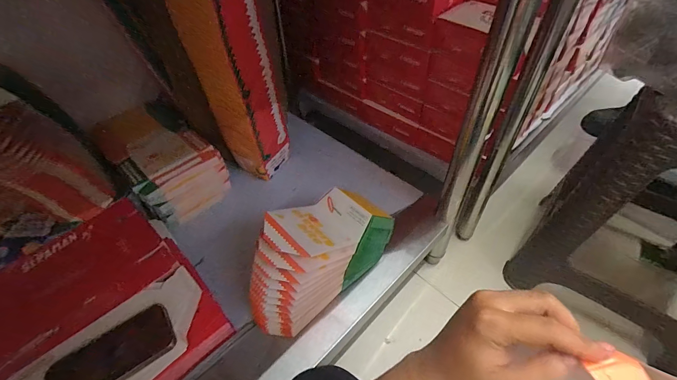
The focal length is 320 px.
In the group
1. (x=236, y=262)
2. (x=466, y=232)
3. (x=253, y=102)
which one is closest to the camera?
(x=253, y=102)

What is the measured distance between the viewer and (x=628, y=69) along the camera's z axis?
48.9 cm

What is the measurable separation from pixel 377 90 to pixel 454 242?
0.43 metres

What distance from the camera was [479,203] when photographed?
73.1 cm

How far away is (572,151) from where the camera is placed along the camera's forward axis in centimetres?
97.6

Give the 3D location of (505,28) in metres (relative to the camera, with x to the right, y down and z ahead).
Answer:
(0.202, -0.196, 0.394)

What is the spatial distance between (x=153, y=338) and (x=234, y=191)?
0.34 m

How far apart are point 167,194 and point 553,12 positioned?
695mm

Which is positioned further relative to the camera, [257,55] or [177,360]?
[257,55]

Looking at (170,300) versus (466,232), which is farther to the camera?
(466,232)

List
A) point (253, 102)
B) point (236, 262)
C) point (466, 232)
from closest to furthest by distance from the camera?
point (253, 102) < point (236, 262) < point (466, 232)

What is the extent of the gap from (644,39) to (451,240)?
0.52m

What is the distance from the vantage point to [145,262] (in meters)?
0.59

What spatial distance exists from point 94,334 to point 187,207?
265 mm

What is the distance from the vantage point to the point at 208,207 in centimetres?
69.3

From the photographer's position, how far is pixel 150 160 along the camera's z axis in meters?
0.64

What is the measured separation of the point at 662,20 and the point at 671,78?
79 mm

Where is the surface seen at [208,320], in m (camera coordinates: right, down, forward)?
(-0.206, 0.207, 0.515)

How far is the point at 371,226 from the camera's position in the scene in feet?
1.72

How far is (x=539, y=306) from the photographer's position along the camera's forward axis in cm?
24.5

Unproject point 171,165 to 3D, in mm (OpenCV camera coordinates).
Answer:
(-317, -46, 617)

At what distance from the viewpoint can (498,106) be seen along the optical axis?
1.519ft

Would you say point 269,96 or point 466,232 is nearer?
point 269,96
